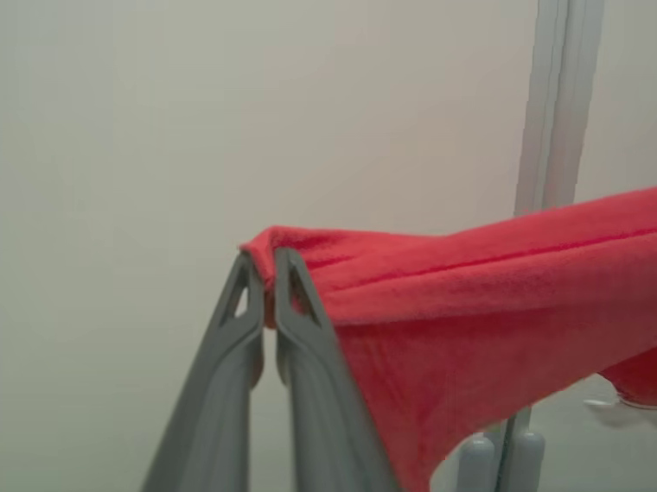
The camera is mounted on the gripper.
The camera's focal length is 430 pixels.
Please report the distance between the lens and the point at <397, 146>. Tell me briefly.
Maybe 44.6 cm.
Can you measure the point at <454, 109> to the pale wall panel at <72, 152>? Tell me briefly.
About 40.5 cm apart.
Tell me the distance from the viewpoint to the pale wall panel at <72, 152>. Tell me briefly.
It's roughly 42.7 cm from the lens.
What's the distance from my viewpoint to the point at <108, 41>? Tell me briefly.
Approximately 39.2 cm.
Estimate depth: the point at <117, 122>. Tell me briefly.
Approximately 41.9 cm.
